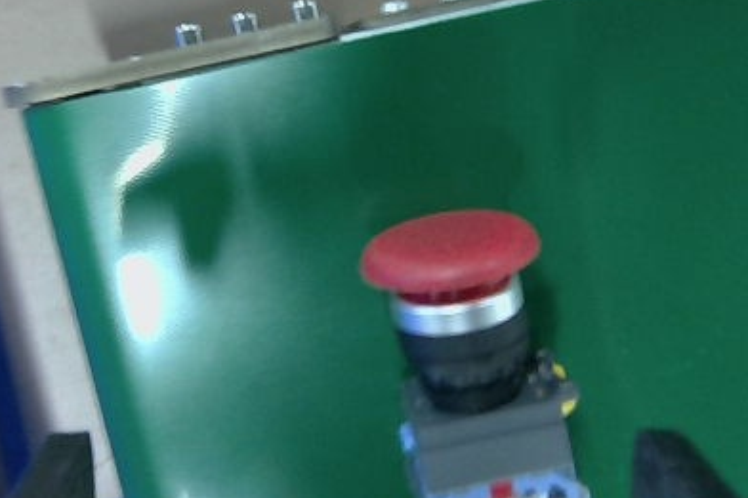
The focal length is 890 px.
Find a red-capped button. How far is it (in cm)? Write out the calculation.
Pixel: (453, 252)
Edges: (363, 254), (537, 254)
Size in pixels = 537 − 363 = 174 px
Actual size ≈ 4.2 cm
Distance from the camera = focal length × actual size ÷ size in pixels = 890 × 4.2 ÷ 174 = 21.5 cm
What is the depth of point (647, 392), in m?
0.227
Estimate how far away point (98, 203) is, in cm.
22.1
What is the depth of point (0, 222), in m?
0.286
